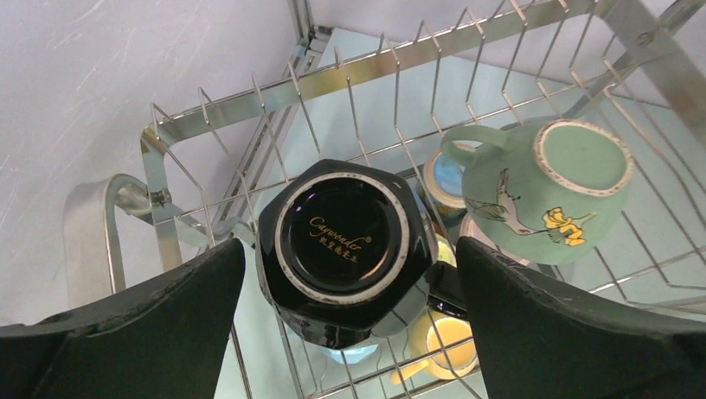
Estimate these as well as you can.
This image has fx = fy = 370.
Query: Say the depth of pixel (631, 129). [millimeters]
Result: 638 millimeters
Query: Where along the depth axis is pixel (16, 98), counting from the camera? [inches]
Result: 11.3 inches
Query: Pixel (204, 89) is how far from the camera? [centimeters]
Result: 51.8 centimeters
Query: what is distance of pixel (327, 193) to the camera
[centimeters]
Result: 13.3 centimeters
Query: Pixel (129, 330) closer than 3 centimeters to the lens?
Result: no
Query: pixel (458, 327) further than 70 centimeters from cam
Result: no
